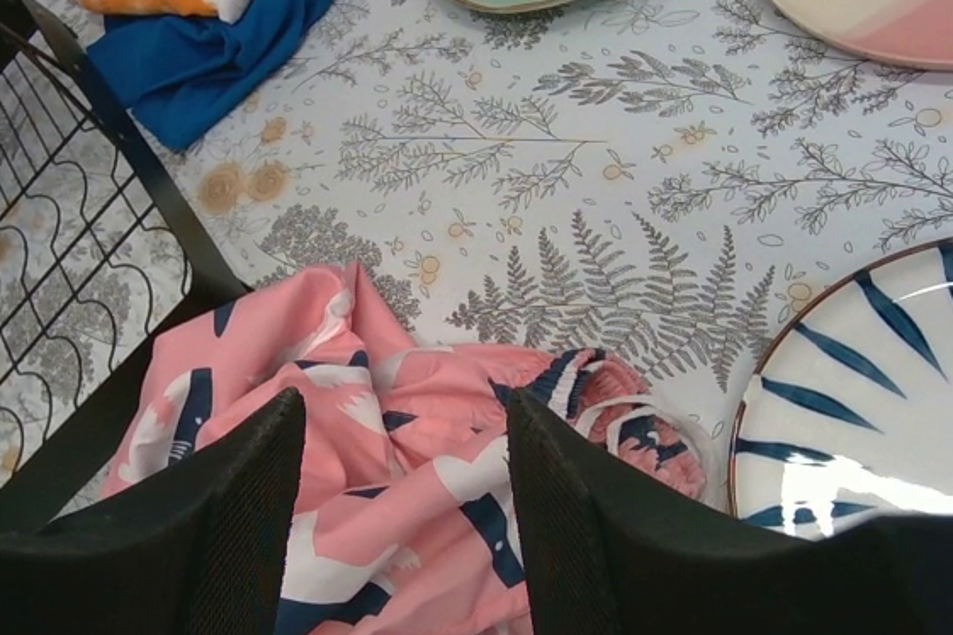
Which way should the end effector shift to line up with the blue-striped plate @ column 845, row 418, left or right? right
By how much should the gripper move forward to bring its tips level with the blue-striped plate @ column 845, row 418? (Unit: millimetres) 58mm
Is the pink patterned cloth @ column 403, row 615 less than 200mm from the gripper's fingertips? yep
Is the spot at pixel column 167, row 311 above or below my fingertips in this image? above
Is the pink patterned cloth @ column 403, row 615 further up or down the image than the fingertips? down
